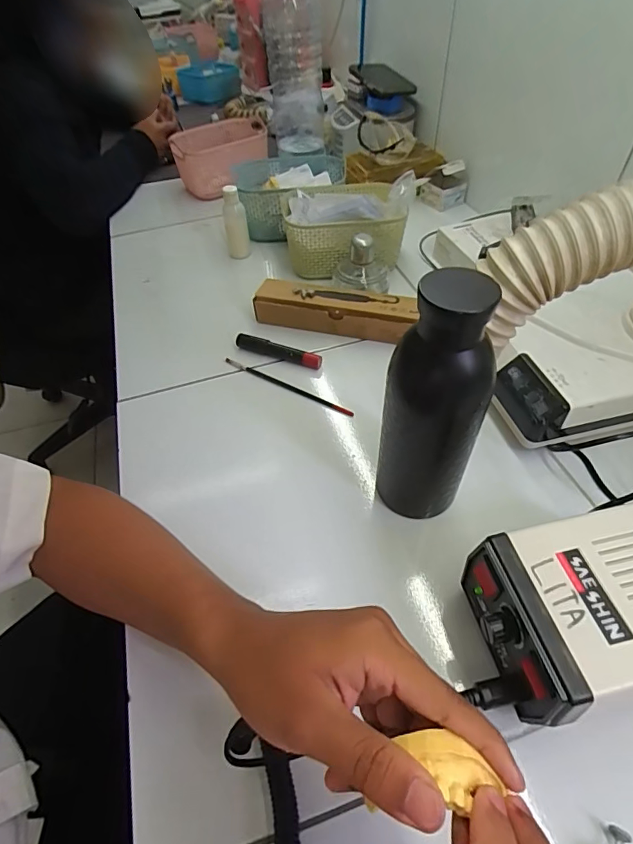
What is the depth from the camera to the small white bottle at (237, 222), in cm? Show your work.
Edges: (230, 185), (240, 259)
True span parallel to the image plane ≈ 11.2 cm
Apparent span = sqrt((240 - 230)^2 + (259 - 185)^2) = 75 px
Focal length ≈ 450 px
Depth = focal length * true span / apparent span = 450 * 11.2 / 75 = 67.2 cm
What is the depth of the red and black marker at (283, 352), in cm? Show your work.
Edges: (235, 339), (321, 364)
True span parallel to the image plane ≈ 10.7 cm
Apparent span = sqrt((321 - 235)^2 + (364 - 339)^2) = 90 px
Depth = focal length * true span / apparent span = 450 * 10.7 / 90 = 53.5 cm
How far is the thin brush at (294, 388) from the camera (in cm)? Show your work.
Edges: (224, 360), (353, 416)
True span parallel to the image plane ≈ 16.0 cm
Apparent span = sqrt((353 - 224)^2 + (416 - 360)^2) = 141 px
Depth = focal length * true span / apparent span = 450 * 16.0 / 141 = 51.1 cm
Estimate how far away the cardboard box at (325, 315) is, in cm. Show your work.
Edges: (252, 300), (414, 322)
True span parallel to the image plane ≈ 20.4 cm
Apparent span = sqrt((414 - 252)^2 + (322 - 300)^2) = 163 px
Depth = focal length * true span / apparent span = 450 * 20.4 / 163 = 56.3 cm
